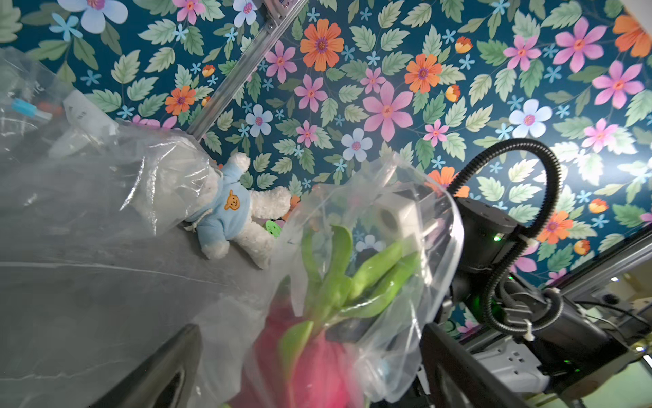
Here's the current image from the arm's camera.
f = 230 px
Input: For the spot at pixel column 87, row 32 and the spot at pixel column 95, row 108, whose distance to the camera is larger?
Output: The spot at pixel column 87, row 32 sits farther back.
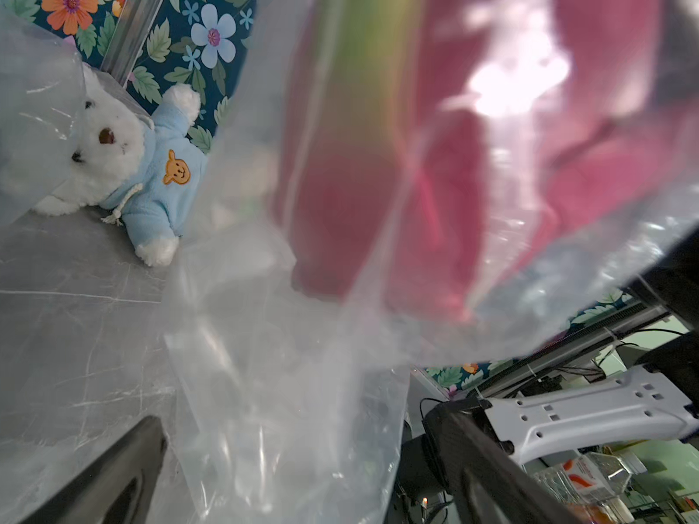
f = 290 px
Input: For the spot at pixel column 2, row 428 and the spot at pixel column 617, row 489, whose distance to the camera is larger?
Output: The spot at pixel column 617, row 489 sits farther back.
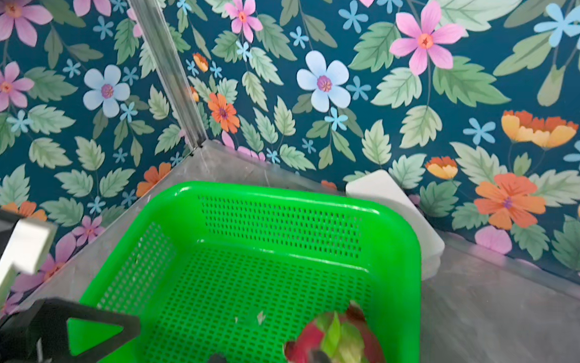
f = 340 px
Input: For the spot at pixel column 475, row 194 and the spot at pixel column 63, row 193, whose distance to the camera is larger?
Output: The spot at pixel column 63, row 193 sits farther back.
